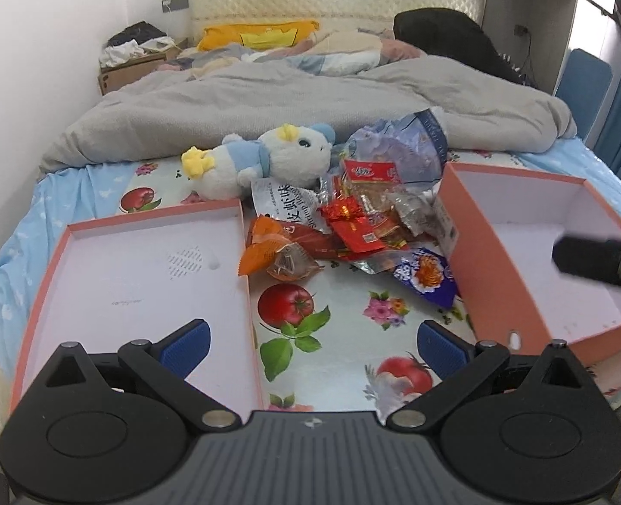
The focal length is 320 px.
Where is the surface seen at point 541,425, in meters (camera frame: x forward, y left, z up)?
(0.048, -0.049, -0.037)

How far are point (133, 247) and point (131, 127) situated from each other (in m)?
0.304

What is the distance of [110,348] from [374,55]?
3.532 feet

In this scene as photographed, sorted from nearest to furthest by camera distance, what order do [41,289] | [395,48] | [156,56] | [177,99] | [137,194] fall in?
[41,289], [137,194], [177,99], [395,48], [156,56]

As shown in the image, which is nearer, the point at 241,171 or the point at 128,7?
the point at 241,171

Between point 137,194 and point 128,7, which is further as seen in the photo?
point 128,7

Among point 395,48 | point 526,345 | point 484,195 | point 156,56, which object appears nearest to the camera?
point 526,345

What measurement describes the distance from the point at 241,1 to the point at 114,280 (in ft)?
5.840

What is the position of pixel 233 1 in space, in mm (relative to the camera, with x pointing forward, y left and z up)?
(1393, 449, 1429)

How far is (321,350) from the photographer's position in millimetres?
349

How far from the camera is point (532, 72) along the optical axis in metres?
1.549

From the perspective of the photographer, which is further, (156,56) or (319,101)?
(156,56)

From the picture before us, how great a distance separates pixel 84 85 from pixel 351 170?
61.43 inches

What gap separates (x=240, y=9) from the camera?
1.431 m

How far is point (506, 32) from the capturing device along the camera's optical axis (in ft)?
4.954

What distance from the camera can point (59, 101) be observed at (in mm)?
991

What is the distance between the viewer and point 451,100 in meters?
0.773

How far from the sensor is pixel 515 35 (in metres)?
1.508

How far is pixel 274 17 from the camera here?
1.487m

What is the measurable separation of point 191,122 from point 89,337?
0.445m

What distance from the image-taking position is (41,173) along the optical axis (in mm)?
625

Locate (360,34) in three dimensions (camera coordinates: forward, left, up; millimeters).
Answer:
(997, -185, 811)

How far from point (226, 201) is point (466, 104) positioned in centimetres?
71.5
